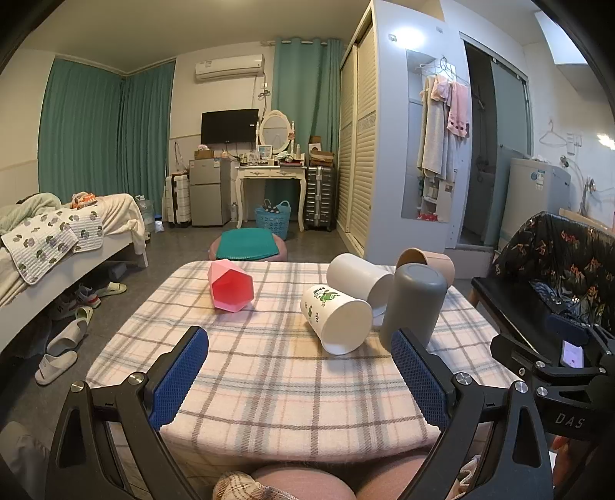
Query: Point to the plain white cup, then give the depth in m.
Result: 359,277, 0.33 metres
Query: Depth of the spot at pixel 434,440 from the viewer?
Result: Around 0.15 metres.
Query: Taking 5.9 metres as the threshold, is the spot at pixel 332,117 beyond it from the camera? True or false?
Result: False
